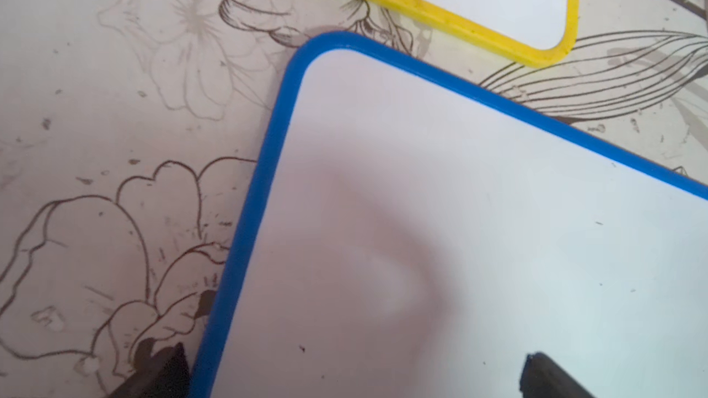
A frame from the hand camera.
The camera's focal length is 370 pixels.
If the gripper moves 0.08 m in the direction it points, is it still short of the whiteboard at (452, 237), or not?
No.
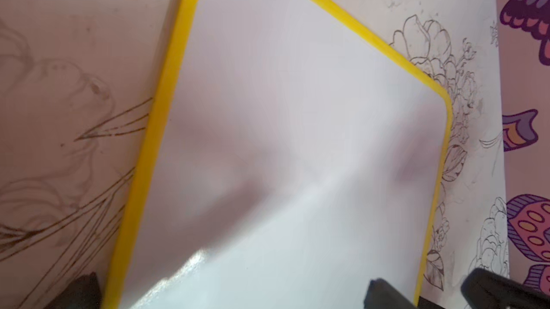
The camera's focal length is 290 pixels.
If the gripper moves 0.08 m in the direction it points, is it still short of the whiteboard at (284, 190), or not?
No.
